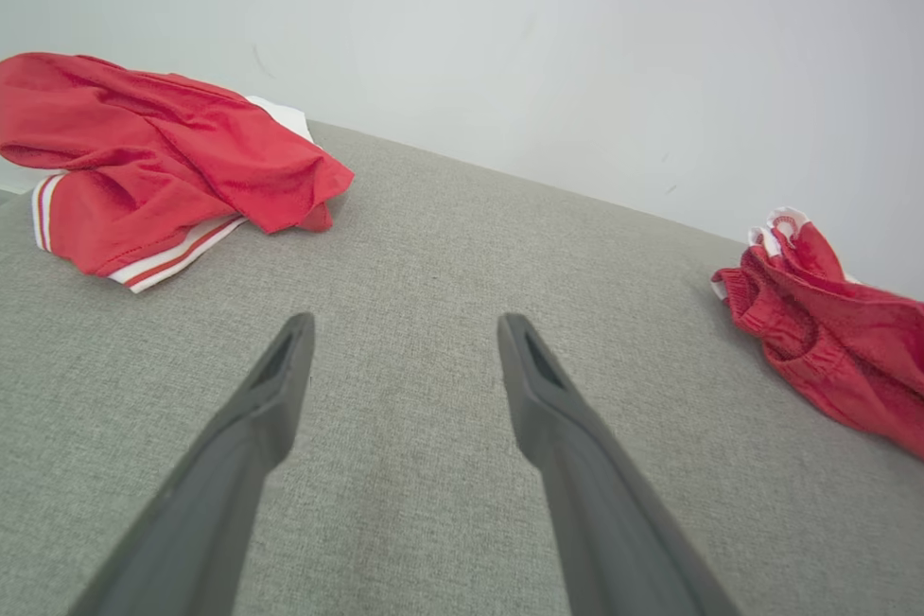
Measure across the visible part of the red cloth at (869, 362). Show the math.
Actual size ≈ 7.7 cm
Endpoints: (839, 422), (903, 297)
Apparent size = √((903 - 839)² + (422 - 297)²) = 140 px
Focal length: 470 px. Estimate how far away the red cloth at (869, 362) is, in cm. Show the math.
Distance from the camera = focal length · actual size / apparent size = 470 · 7.7 / 140 = 25.9 cm
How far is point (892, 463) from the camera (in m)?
0.243
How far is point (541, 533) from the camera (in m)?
0.185
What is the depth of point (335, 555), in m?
0.170
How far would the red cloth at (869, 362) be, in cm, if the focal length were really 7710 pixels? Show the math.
Distance from the camera = focal length · actual size / apparent size = 7710 · 7.7 / 140 = 424.1 cm
